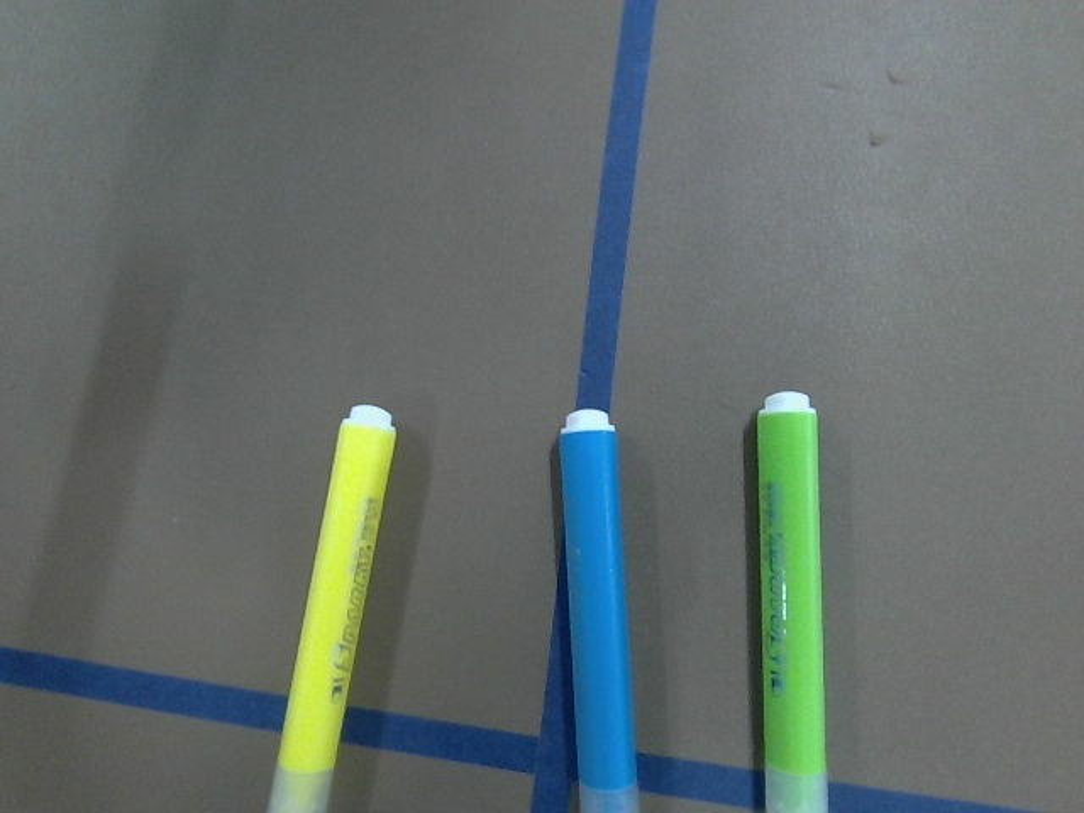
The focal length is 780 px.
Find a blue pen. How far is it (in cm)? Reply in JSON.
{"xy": [588, 439], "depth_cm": 20.8}
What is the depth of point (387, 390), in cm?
22.9
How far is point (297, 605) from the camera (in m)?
0.223
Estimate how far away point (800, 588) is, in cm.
20.2
